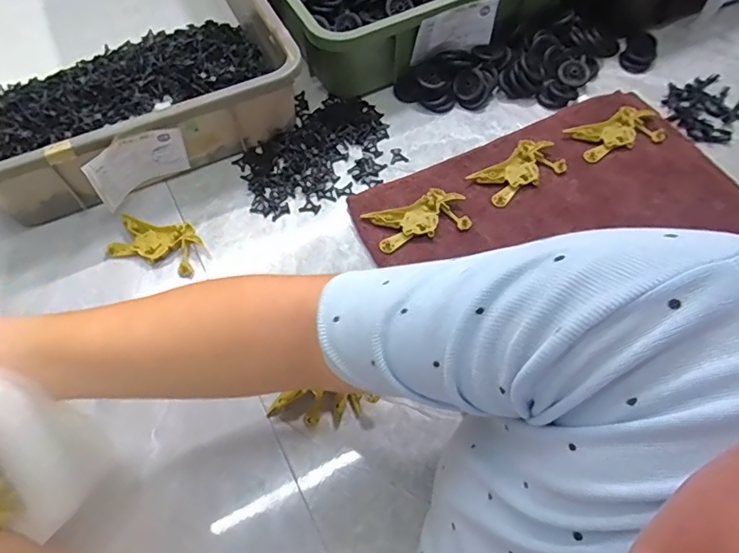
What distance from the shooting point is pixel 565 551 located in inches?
8.89

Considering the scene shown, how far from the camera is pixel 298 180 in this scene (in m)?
0.591

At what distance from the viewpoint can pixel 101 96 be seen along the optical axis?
0.638m

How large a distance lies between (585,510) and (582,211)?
40.3cm

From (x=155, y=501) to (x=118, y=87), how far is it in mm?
496

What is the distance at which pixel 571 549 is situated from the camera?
0.224m

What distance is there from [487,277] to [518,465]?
100mm

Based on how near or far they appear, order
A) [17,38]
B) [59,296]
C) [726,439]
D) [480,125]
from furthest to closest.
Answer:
1. [17,38]
2. [480,125]
3. [59,296]
4. [726,439]

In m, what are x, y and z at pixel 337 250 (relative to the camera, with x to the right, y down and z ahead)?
(-0.034, -0.028, 0.549)

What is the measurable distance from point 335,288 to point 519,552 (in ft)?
0.615

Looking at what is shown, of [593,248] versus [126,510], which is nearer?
[593,248]

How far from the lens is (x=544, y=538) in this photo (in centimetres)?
23.8

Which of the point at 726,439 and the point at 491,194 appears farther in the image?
the point at 491,194

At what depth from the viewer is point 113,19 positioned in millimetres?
758

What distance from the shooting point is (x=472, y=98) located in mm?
640

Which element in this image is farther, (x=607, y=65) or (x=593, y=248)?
(x=607, y=65)

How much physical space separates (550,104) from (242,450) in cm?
53.1

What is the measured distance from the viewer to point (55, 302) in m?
0.518

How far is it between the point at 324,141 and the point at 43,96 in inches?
13.62

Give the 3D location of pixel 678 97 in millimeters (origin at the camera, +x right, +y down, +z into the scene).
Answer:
(377, -218, 637)

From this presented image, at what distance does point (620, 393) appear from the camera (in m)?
0.217

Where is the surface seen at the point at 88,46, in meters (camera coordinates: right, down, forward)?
(-0.390, -0.319, 0.725)

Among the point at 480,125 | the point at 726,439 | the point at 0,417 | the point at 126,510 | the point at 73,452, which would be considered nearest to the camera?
the point at 726,439
